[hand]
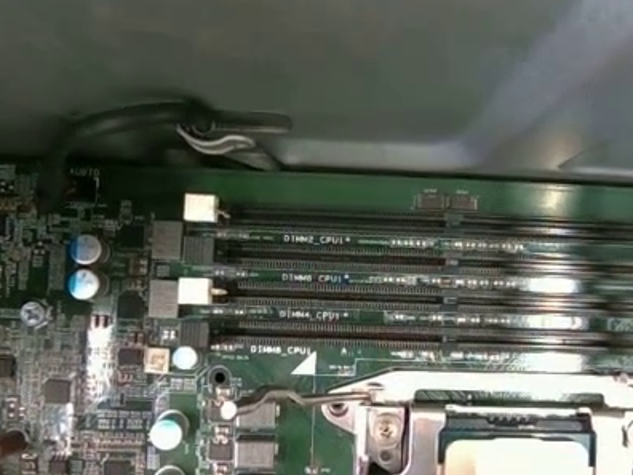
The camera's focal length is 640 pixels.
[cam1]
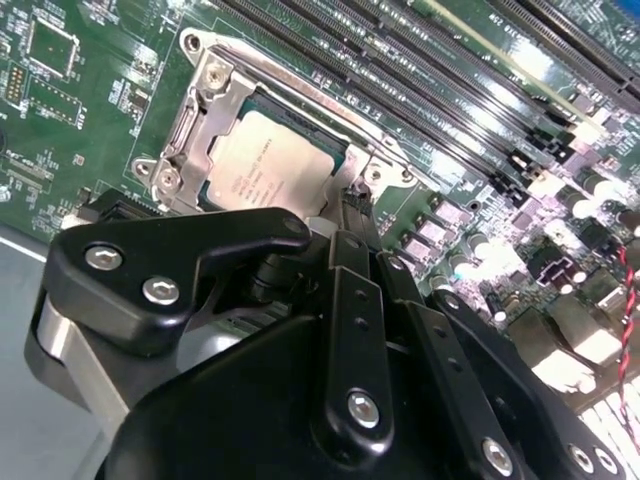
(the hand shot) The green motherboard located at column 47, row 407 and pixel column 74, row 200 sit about 56 millimetres from each other.
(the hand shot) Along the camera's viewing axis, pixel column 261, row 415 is 163 millimetres out.
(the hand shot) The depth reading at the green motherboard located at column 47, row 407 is 170 millimetres.
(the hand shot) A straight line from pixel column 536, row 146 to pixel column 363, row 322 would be 63 millimetres long.
